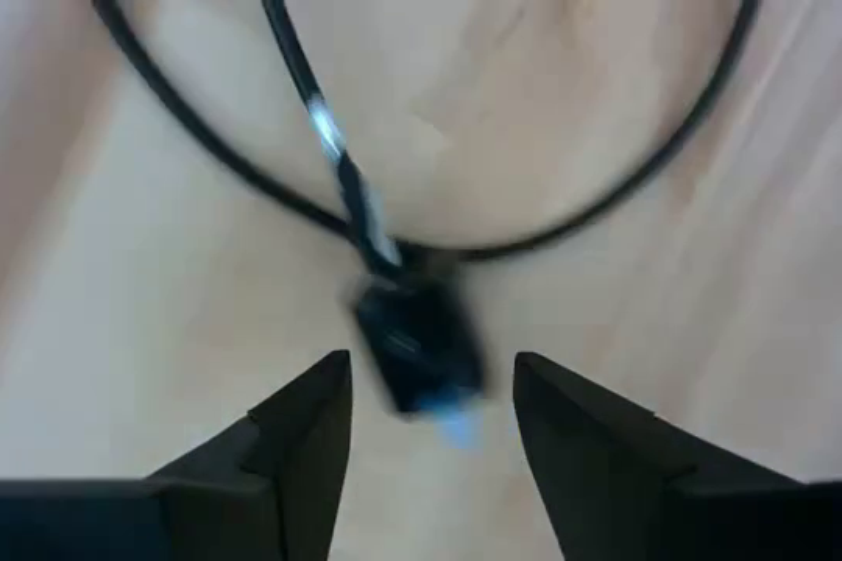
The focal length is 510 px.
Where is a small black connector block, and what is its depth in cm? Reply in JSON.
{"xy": [412, 320], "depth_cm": 15.2}
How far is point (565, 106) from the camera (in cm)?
16.9
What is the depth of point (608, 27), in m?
0.17
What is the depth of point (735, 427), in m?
0.21
